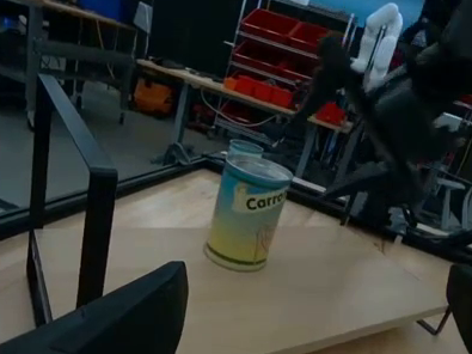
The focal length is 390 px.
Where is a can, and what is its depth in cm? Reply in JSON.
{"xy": [255, 184], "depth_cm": 35.4}
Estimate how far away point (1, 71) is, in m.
3.472
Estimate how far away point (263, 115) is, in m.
3.730
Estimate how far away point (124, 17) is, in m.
3.861
